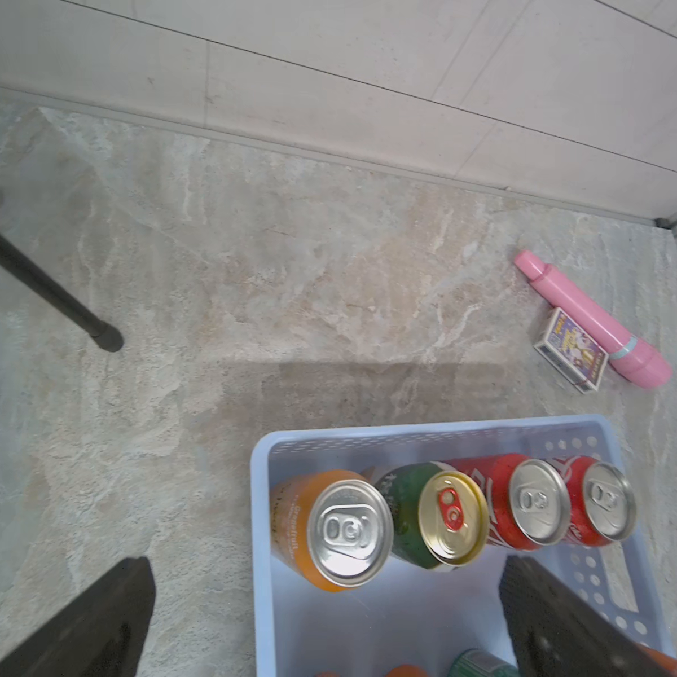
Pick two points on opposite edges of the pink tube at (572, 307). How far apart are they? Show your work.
True span ~ 22.9 cm
Edge pixels: (515, 261), (664, 382)
Apparent span = sqrt((664 - 515)**2 + (382 - 261)**2) = 192 px
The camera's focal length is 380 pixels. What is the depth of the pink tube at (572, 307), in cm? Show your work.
Distance = focal length * true span / apparent span = 380 * 22.9 / 192 = 45.3 cm
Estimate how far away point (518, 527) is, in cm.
25.2
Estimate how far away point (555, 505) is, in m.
0.27
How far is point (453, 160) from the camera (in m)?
0.49
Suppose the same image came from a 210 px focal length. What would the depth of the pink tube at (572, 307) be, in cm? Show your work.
Distance = focal length * true span / apparent span = 210 * 22.9 / 192 = 25.0 cm
